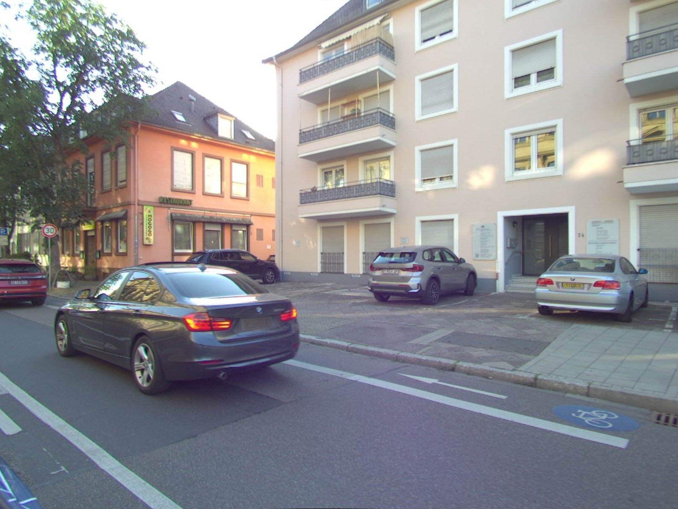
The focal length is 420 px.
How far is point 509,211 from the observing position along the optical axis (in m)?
14.2

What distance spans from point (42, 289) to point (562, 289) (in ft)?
46.9

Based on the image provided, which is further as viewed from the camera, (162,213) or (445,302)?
(162,213)

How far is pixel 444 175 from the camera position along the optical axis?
1577 cm

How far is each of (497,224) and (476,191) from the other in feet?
4.41

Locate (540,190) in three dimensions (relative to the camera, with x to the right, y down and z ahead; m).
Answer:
(6.41, -2.00, 13.62)

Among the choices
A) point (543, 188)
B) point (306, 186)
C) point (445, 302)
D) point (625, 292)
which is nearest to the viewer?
point (625, 292)

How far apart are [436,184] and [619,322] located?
8.71 m

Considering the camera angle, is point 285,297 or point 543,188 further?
point 543,188

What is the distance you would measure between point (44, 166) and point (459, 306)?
1955 centimetres

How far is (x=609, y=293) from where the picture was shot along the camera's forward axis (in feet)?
27.4

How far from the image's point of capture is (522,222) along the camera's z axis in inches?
626

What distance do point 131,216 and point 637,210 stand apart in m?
21.7

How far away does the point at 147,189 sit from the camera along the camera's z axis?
22.7m

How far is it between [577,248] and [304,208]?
1063 cm

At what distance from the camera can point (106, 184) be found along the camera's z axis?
24002mm

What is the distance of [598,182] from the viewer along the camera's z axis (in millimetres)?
12642

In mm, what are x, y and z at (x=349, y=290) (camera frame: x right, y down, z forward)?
(406, 1339, 16112)

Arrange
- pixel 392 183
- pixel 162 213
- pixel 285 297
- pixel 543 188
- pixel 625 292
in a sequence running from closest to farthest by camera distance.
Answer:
1. pixel 285 297
2. pixel 625 292
3. pixel 543 188
4. pixel 392 183
5. pixel 162 213

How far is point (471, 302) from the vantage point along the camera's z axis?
40.5 feet

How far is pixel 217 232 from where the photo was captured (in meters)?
26.6

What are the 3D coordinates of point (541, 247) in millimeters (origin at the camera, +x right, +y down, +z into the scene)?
(7317, -254, 15495)

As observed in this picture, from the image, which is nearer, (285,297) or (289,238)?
(285,297)
